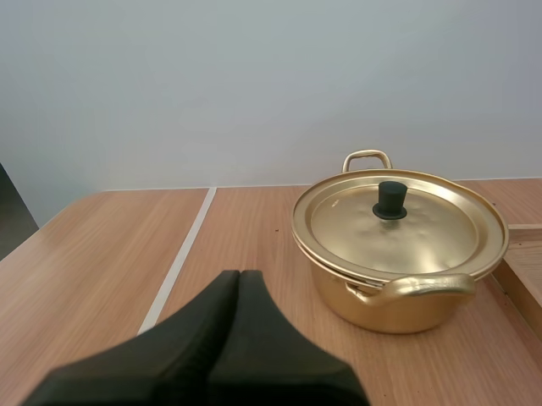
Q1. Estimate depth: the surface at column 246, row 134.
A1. 18.4 in

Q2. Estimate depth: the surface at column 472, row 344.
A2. 9.8 in

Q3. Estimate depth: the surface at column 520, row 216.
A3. 15.3 in

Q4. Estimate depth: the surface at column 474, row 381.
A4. 8.8 in

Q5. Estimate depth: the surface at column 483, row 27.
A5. 14.8 in

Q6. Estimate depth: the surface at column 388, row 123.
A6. 17.4 in

